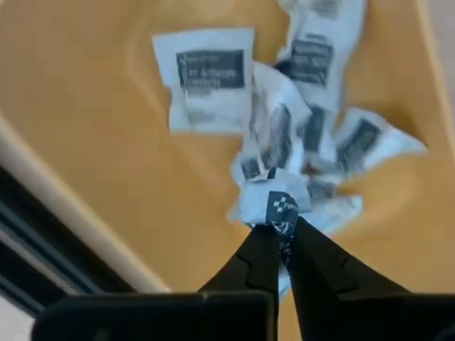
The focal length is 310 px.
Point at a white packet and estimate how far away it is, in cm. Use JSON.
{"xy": [204, 56], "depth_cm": 15.4}
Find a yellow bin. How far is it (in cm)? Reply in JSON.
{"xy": [134, 183], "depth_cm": 13.6}
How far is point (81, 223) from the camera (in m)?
0.220
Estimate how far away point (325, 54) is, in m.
0.147
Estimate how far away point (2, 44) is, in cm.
9.3
